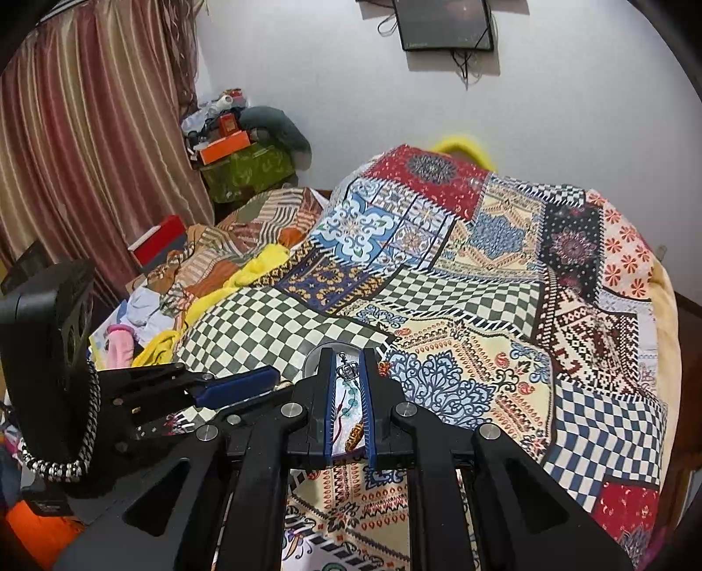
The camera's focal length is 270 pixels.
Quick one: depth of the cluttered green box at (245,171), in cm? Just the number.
133.7
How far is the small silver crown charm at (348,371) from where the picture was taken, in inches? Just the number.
8.8
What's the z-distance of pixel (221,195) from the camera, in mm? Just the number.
1517
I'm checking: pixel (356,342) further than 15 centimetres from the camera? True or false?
True
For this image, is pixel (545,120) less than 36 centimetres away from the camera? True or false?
False
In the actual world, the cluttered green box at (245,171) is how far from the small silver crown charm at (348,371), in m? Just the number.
1.435
